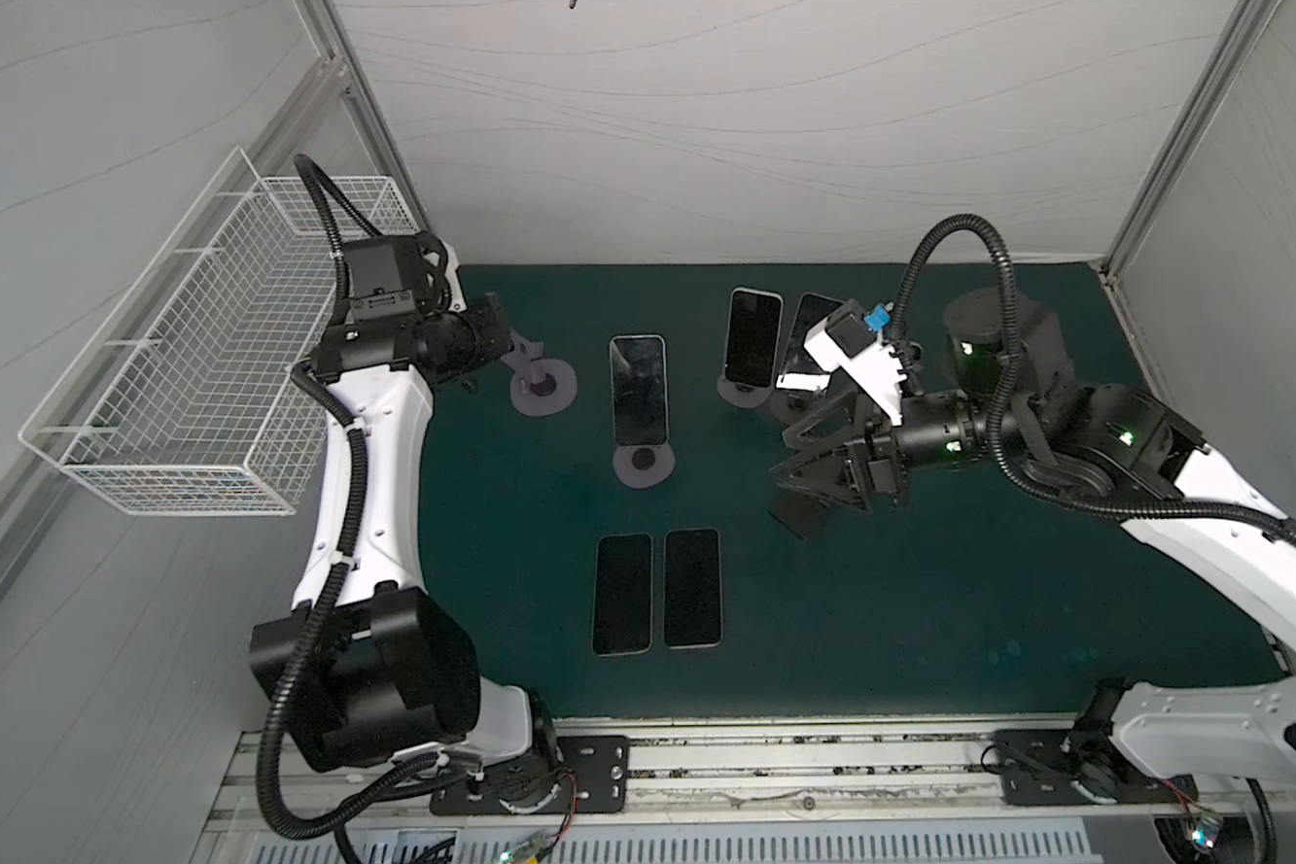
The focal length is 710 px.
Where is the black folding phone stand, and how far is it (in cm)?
(805, 514), 93.4 cm
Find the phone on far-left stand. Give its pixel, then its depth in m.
(639, 375), 0.935 m
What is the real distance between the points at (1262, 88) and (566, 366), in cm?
99.0
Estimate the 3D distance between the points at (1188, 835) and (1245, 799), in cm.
7.0
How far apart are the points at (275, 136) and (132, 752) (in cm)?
63.3
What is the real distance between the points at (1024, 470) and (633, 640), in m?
0.550
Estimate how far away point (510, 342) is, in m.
0.714
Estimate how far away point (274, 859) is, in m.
0.705
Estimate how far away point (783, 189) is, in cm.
114.9
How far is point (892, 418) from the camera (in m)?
0.523
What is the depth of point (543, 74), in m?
0.998
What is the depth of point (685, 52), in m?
0.963
